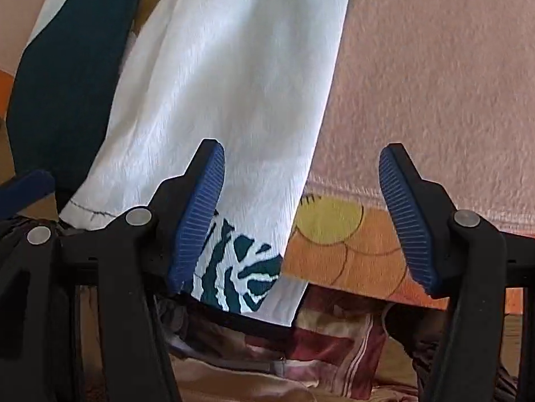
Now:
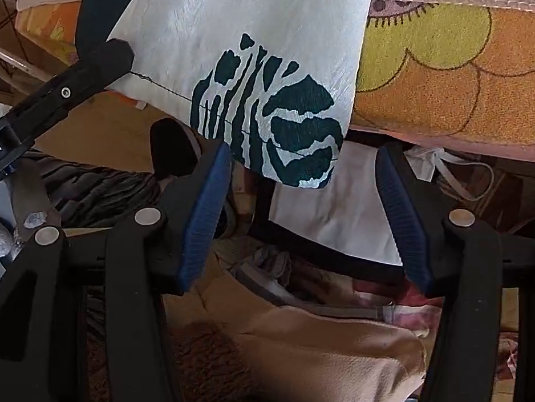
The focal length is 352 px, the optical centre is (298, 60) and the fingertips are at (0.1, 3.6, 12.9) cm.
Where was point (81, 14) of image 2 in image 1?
[14, 97]
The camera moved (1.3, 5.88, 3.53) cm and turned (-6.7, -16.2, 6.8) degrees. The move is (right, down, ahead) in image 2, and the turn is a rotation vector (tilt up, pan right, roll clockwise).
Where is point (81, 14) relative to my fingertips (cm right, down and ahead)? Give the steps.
Same point in image 1: (14, 97)
Lens distortion: too large to triangulate
Estimated depth ~ 23.8 cm
Right of the camera ~ -17.1 cm
Down from the camera ~ -3.6 cm
From the fingertips = (right, down, depth) - fingertips = (-17.1, -3.6, 23.8) - (0.1, 3.6, 12.9) = (-17.2, -7.2, 10.9) cm
Between the fingers? no
